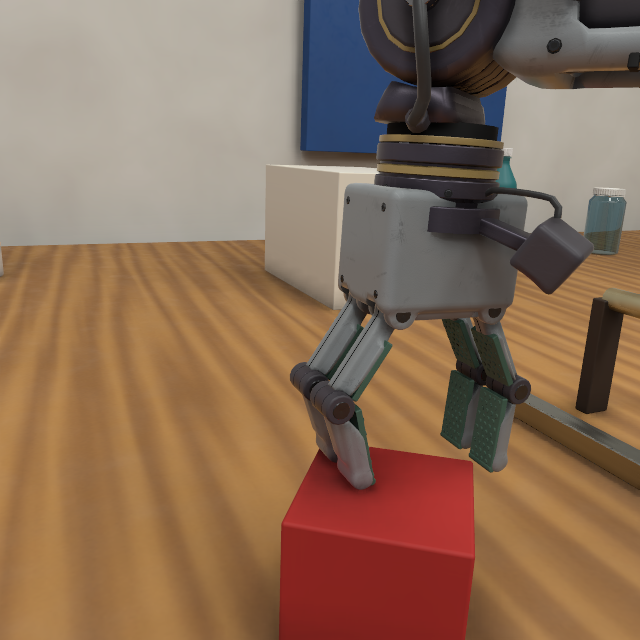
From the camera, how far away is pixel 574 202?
7.710 feet

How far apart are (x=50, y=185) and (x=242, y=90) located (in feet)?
1.950

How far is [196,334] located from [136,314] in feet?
0.468

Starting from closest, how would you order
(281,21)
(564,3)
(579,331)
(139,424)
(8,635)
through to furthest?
(564,3)
(8,635)
(139,424)
(579,331)
(281,21)

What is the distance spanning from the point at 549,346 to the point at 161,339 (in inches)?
20.95

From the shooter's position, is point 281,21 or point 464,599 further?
point 281,21

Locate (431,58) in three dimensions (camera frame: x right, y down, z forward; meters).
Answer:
(0.049, -0.115, 0.266)

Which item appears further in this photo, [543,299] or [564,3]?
[543,299]

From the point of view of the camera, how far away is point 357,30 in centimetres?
175.6

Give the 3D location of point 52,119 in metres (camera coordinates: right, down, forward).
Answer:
(-0.693, -0.520, 1.559)

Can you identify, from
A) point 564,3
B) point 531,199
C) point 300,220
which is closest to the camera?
point 564,3

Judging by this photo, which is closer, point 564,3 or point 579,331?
point 564,3

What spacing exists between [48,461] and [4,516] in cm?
7.6

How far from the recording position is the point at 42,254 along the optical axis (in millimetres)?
1376

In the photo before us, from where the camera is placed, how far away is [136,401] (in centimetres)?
60.7

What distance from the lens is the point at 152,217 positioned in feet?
5.656

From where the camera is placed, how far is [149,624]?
32.5 cm

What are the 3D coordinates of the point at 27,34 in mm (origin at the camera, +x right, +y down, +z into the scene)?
(-724, -707, 1489)

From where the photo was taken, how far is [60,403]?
596 millimetres

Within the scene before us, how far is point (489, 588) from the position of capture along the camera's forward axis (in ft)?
1.188

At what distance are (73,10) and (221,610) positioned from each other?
1611 millimetres

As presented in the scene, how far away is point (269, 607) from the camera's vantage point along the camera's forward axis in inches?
13.41

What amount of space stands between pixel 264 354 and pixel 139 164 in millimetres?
1116
